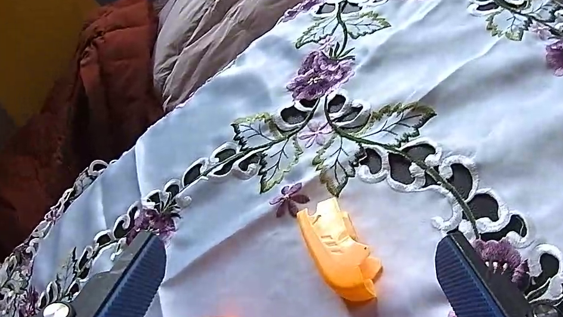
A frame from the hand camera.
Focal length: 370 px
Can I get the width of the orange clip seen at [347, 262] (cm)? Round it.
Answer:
3 cm
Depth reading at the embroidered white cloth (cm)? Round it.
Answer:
27 cm
